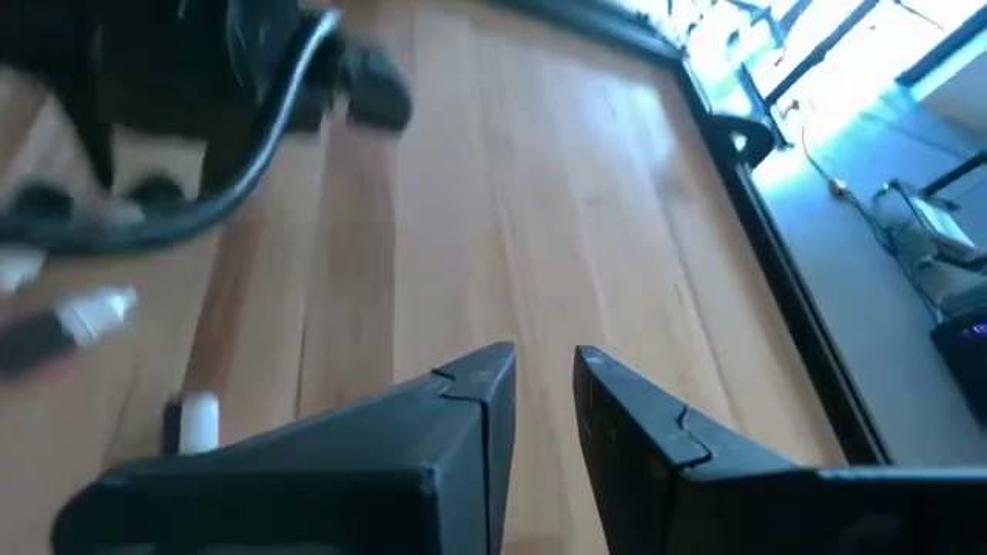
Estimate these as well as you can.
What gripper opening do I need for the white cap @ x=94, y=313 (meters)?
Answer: Roughly 0.016 m.
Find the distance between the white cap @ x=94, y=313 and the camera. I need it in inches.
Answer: 7.7 in.
